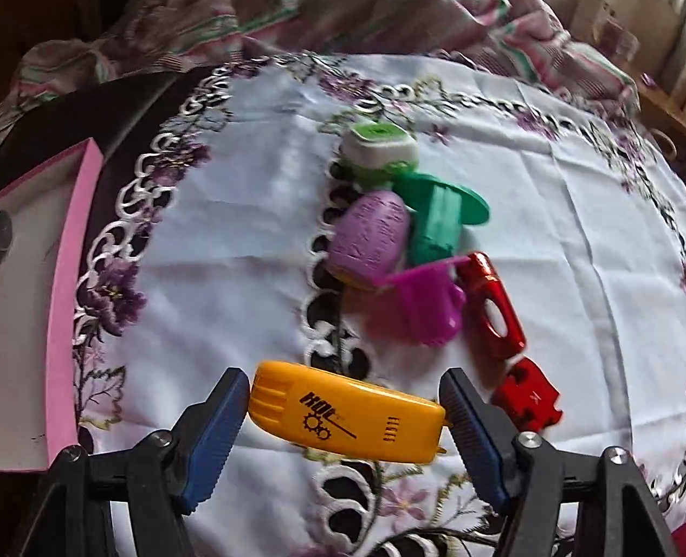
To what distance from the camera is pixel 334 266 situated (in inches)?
7.95

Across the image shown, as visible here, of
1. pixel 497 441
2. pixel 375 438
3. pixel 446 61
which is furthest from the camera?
pixel 446 61

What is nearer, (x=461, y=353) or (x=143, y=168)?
(x=461, y=353)

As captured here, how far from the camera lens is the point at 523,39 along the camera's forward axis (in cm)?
36.2

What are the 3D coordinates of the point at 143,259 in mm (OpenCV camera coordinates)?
(-145, -14, 212)

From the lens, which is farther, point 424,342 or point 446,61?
point 446,61

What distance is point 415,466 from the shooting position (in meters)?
0.157

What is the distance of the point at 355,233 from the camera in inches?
8.01

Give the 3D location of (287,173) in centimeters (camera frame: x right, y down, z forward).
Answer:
(-4.5, -8.6, 26.1)

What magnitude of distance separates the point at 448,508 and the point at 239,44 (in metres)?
0.695

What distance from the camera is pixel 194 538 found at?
125 mm

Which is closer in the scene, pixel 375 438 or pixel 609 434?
pixel 375 438

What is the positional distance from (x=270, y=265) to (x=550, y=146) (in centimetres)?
33.7

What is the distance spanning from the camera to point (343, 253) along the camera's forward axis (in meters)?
0.199

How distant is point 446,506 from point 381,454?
0.093m

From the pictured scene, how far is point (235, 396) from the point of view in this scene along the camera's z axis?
98 millimetres

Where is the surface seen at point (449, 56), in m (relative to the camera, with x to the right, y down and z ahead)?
(0.155, -0.325, 0.391)

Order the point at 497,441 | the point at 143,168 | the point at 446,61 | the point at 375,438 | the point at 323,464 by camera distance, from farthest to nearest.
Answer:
the point at 446,61 → the point at 143,168 → the point at 323,464 → the point at 375,438 → the point at 497,441

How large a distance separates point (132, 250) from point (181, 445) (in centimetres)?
19.8

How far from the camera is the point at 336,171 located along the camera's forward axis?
0.875ft

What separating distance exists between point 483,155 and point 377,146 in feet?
0.454

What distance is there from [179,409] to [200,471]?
0.115m

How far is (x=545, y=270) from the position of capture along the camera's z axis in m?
0.230
